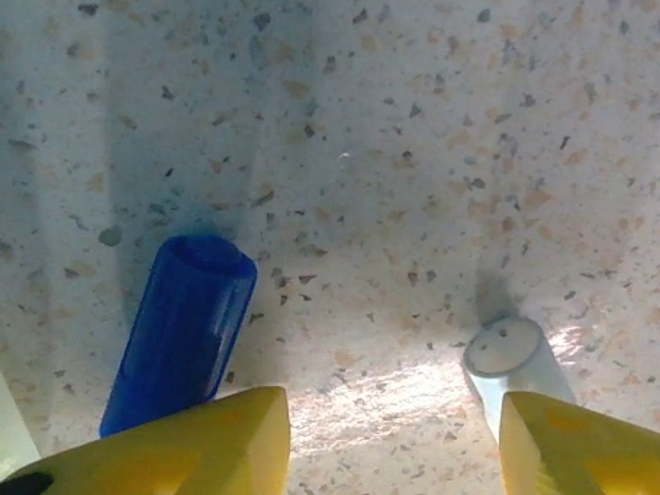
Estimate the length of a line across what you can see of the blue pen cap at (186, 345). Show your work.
True size ≈ 1.5 cm
Edges: (133, 327), (229, 360)
Size in the image = √((229 - 133)² + (360 - 327)²) = 102 px
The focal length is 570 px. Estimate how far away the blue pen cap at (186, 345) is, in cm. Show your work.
Distance from the camera = focal length · true size / size in the image = 570 · 1.5 / 102 = 8.4 cm
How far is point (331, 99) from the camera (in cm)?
8.7
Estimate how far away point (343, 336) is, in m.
0.100
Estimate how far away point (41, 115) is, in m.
0.080
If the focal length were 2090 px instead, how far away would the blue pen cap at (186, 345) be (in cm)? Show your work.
Distance from the camera = focal length · true size / size in the image = 2090 · 1.5 / 102 = 30.7 cm
